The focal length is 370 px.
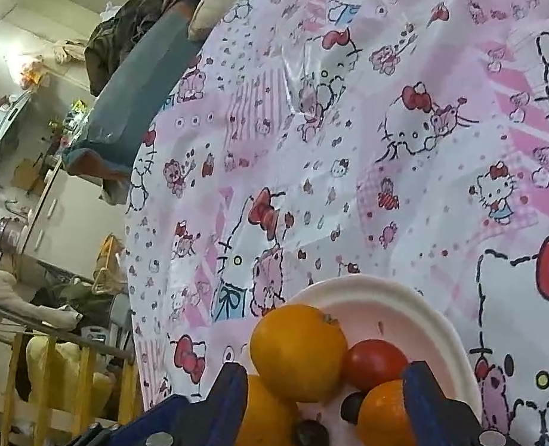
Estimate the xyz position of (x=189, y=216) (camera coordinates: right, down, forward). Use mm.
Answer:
(-107, -10, 456)

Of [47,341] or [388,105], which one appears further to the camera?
[47,341]

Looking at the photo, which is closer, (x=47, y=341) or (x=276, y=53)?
(x=276, y=53)

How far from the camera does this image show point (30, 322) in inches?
46.51

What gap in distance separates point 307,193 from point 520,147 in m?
0.167

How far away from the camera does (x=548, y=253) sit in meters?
0.135

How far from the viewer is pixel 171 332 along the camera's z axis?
358 mm

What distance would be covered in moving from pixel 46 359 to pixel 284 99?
5.770 feet

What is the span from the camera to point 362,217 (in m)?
0.240

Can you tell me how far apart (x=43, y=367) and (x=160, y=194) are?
1599 millimetres

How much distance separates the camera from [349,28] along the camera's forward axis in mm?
345

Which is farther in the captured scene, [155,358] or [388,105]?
[155,358]

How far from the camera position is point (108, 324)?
6.835 feet

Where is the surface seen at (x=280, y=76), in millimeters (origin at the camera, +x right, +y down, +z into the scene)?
(3, -187, 443)

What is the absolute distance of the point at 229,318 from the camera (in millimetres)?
312

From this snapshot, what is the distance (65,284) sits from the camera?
2135 mm

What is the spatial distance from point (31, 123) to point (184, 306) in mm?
3410

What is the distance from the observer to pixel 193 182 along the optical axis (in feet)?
1.577

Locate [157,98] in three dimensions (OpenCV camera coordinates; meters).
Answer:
(-0.201, -0.215, 0.584)

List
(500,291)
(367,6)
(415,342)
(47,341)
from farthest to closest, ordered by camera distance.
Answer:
(47,341) → (367,6) → (415,342) → (500,291)

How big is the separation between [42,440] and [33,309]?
2.453ft

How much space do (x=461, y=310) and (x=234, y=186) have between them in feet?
1.002

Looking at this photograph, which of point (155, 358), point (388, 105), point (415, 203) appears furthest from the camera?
point (155, 358)
